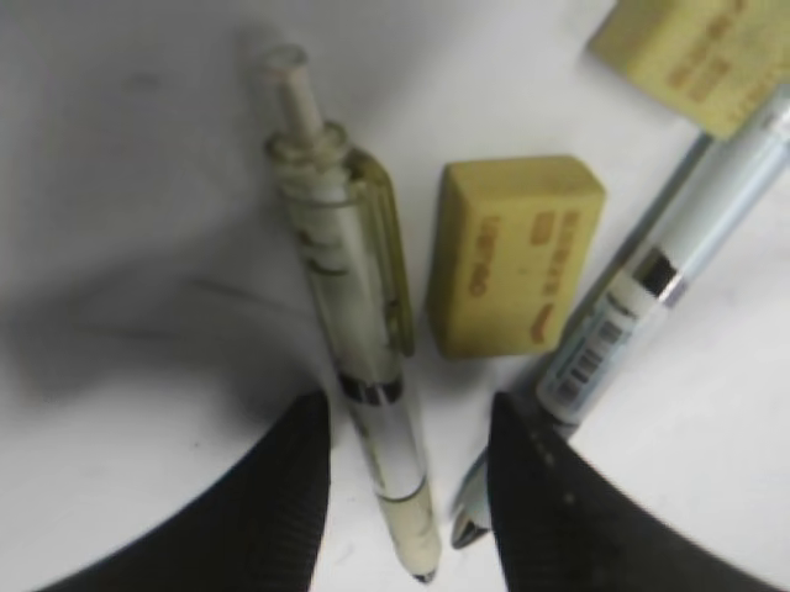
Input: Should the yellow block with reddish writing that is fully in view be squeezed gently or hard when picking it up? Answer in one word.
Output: Gently
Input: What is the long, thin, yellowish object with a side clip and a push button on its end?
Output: A click pen
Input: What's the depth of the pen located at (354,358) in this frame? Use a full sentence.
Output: The camera is separated from the pen located at (354,358) by 99 mm.
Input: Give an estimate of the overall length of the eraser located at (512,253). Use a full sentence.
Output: The real-world length of the eraser located at (512,253) comes to approximately 33 mm.
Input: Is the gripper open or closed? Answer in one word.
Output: Open
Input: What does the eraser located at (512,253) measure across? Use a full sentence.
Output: To fit around the eraser located at (512,253), the fingers should spread 23 mm.
